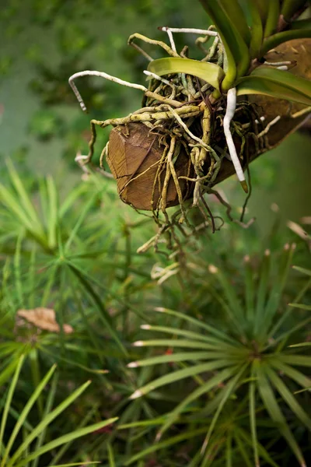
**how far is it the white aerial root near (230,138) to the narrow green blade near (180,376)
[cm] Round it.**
around 41 cm

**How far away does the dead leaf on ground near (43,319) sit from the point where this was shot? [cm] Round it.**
around 114 cm

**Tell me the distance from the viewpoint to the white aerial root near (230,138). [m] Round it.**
around 0.77 m

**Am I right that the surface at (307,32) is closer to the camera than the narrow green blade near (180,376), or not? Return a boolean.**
true

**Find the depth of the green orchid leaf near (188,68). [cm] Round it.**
around 77 cm

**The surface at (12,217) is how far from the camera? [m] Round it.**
around 1.30 m

